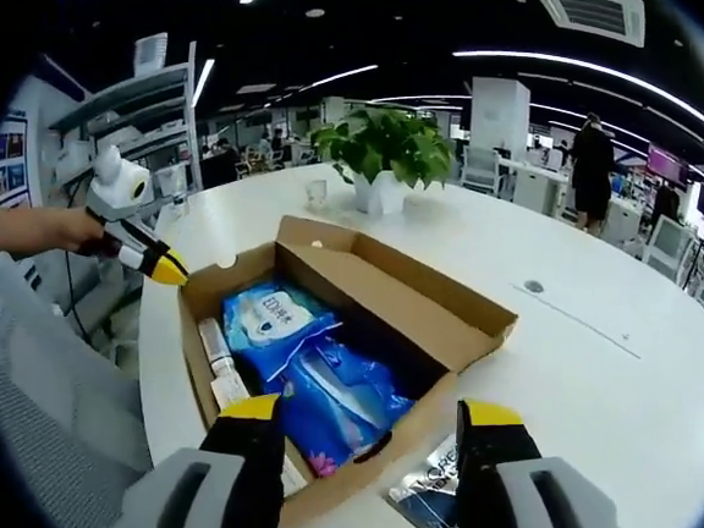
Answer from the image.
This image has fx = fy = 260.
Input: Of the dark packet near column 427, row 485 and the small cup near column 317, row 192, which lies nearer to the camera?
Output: The dark packet.
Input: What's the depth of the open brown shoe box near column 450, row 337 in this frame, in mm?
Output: 221 millimetres.
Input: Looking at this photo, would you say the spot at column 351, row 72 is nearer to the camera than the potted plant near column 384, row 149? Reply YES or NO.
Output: NO.
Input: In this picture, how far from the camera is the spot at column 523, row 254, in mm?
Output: 489 millimetres.
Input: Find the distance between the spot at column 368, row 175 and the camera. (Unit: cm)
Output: 54.6 centimetres.
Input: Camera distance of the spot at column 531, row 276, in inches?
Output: 16.2 inches.
